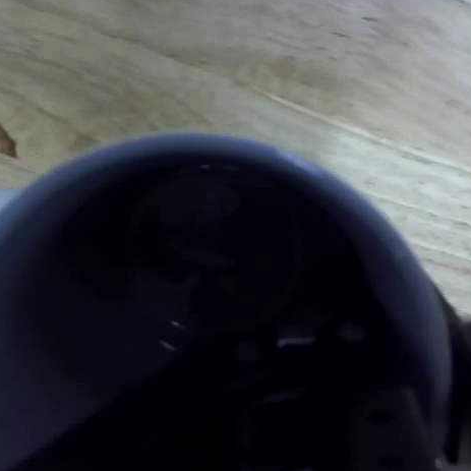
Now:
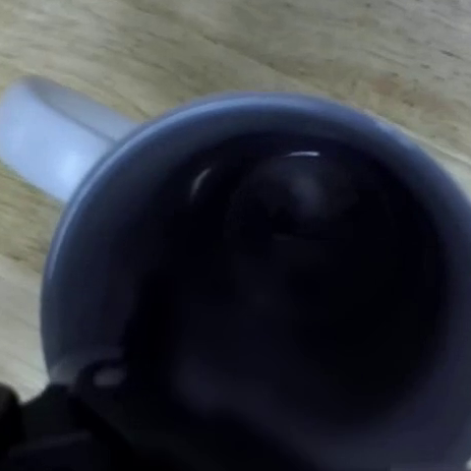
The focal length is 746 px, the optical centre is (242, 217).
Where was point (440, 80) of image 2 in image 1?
[334, 60]
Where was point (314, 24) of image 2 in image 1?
[211, 14]
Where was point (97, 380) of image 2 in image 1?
on the gripper
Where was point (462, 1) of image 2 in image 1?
out of view
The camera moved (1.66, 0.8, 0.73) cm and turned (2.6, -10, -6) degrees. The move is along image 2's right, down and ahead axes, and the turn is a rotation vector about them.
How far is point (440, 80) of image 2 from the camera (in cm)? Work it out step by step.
Match in image 1: (334, 60)
Lens distortion: small
With the camera's turn undone = (334, 60) rotated by (-2.6, 10, 6) degrees = (484, 107)
Disparity in x = 484 − 440 = 44 px
Pixels from centre = 484 − 242 = 242 px
Depth = (focal length × move right − pixels from centre × move ahead) ÷ disparity = (746 × 1.66 − 242 × 0.73) ÷ 44 = (1238.36 − 176.66) ÷ 44 = 1061.7 ÷ 44 = 24.1 cm
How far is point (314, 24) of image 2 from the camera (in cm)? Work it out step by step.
Match in image 1: (211, 14)
Lens distortion: small
With the camera's turn undone = (211, 14) rotated by (-2.6, 10, 6) degrees = (361, 53)
Disparity in x = 361 − 314 = 47 px
Pixels from centre = 361 − 242 = 119 px
Depth = (focal length × move right − pixels from centre × move ahead) ÷ disparity = (746 × 1.66 − 119 × 0.73) ÷ 47 = (1238.36 − 86.87) ÷ 47 = 1151.49 ÷ 47 = 24.5 cm
